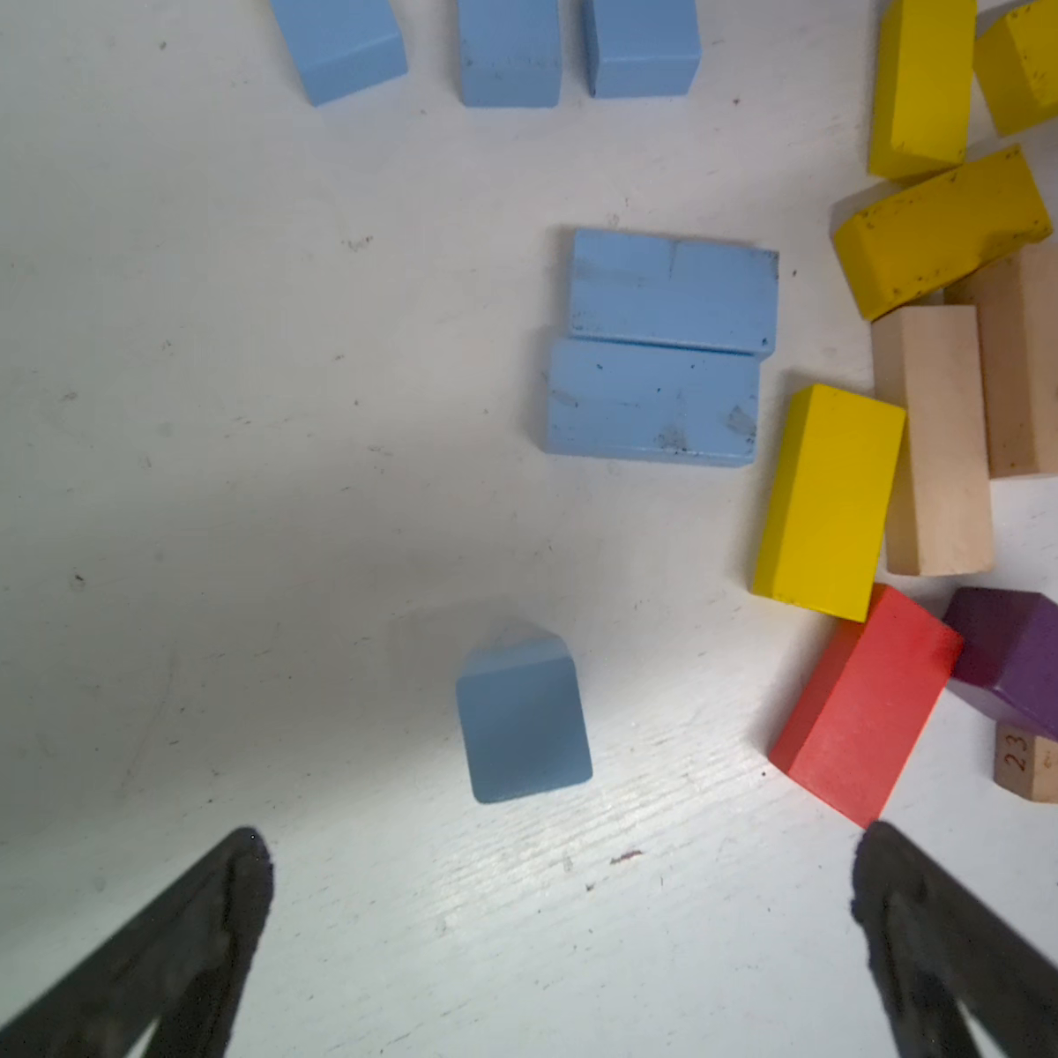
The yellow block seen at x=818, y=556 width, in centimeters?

Close to 3.3 centimeters.

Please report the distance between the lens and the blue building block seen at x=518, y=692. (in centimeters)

14.6 centimeters or so.

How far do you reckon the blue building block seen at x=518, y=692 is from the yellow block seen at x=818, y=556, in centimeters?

Roughly 9.3 centimeters.

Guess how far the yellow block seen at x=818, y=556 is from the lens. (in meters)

0.170 meters or so.

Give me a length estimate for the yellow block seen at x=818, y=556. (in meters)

Roughly 0.059 meters at its longest.

